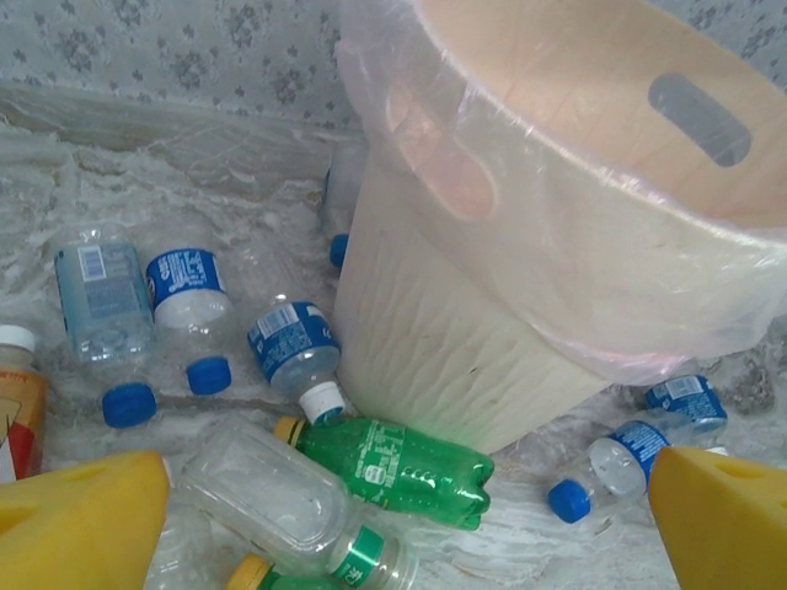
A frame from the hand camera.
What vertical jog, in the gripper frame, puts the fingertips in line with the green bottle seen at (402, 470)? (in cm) down: 18.0
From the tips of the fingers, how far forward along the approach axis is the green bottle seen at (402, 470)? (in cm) 17.9
